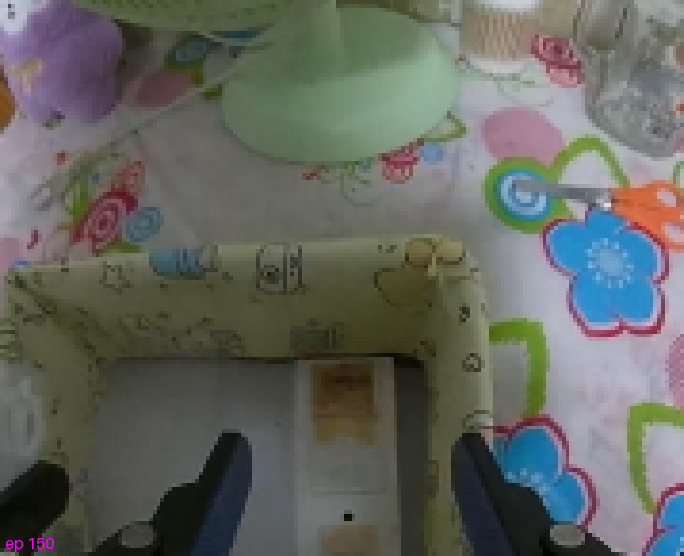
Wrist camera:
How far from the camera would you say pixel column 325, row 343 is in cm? 19.9
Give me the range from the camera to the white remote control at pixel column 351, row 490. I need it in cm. 18.0
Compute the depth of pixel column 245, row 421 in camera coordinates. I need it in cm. 22.1
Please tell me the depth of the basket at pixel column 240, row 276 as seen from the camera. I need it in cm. 15.9
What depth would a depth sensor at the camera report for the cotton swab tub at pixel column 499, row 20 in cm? 27.9
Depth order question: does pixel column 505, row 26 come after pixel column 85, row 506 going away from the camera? Yes
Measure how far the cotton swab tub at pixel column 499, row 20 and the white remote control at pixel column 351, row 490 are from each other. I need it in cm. 30.4
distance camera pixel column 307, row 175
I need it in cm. 29.4
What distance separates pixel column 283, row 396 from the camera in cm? 22.5
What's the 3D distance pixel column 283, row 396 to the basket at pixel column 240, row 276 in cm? 8.8
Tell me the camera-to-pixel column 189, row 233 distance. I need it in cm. 28.5
